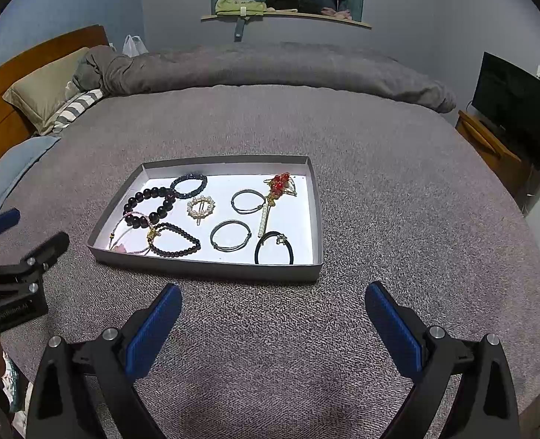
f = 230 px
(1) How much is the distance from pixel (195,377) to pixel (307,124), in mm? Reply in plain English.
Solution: distance from pixel (195,377) to pixel (307,124) is roughly 511 millimeters
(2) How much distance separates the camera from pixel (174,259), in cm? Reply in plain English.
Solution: Measured from the camera, pixel (174,259) is 21.0 centimeters away.
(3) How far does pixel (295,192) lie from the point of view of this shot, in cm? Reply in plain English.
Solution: In camera coordinates, pixel (295,192) has a depth of 32.4 centimeters.
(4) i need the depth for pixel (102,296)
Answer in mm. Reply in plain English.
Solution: Along the camera's viewing axis, pixel (102,296) is 208 millimeters out.
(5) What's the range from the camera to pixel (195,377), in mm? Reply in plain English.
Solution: The range from the camera to pixel (195,377) is 174 millimeters.
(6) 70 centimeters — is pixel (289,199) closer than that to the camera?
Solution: yes
